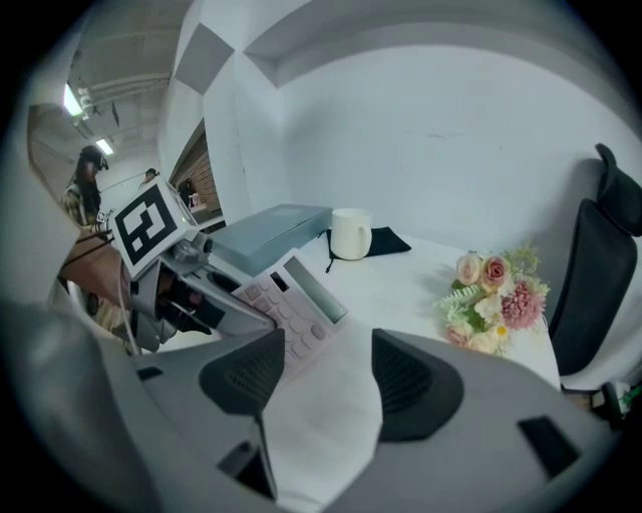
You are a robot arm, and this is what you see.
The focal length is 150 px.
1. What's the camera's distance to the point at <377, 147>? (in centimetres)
38.5 cm.
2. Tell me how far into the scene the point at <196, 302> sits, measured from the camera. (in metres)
That's 0.123 m.
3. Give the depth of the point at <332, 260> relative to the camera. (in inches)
13.0 in, roughly.
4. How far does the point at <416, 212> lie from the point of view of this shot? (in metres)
The camera is 0.410 m from the point at <416, 212>.
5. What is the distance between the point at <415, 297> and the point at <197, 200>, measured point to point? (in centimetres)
209.5 cm
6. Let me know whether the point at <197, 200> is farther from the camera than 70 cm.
yes
